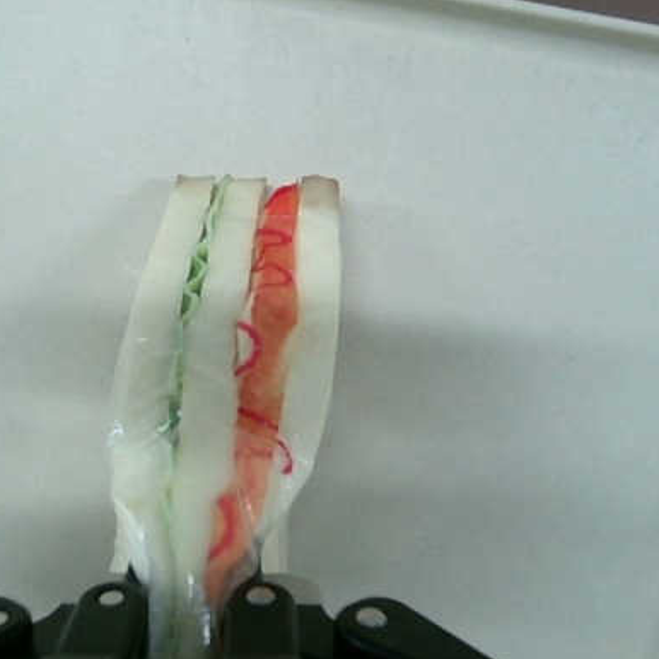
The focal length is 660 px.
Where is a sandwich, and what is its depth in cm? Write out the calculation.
Pixel: (224, 393)
Endpoints: (110, 438), (315, 463)
Size in pixels = √((315 − 110)² + (463 − 438)²) = 207 px
Actual size ≈ 4.2 cm
Distance = focal length × actual size / size in pixels = 660 × 4.2 / 207 = 13.4 cm
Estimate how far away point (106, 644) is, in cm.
10.3
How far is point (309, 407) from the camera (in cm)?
13.9
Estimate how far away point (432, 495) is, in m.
0.23
